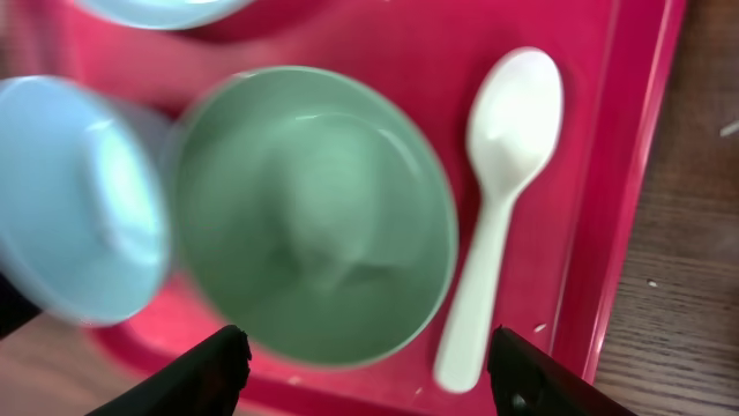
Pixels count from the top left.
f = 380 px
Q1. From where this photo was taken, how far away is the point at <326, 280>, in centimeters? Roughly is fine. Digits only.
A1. 19

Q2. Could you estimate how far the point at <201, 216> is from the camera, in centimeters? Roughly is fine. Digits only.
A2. 16

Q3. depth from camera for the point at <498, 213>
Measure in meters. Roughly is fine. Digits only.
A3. 0.16

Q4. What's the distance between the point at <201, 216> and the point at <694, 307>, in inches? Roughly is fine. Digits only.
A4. 8

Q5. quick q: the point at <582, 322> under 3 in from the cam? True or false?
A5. false

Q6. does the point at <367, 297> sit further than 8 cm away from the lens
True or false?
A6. true

